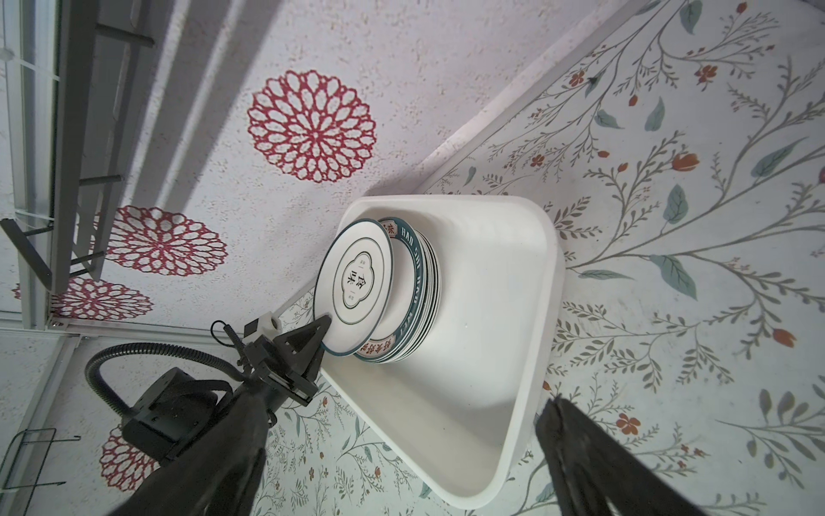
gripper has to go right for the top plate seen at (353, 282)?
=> no
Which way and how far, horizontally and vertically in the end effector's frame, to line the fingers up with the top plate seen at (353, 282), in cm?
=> left by 8.4 centimeters, then down by 13.5 centimeters
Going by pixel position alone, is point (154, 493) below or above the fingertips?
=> below
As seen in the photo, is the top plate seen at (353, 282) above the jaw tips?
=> yes
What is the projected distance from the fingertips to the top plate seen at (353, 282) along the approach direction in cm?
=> 29.5 centimeters
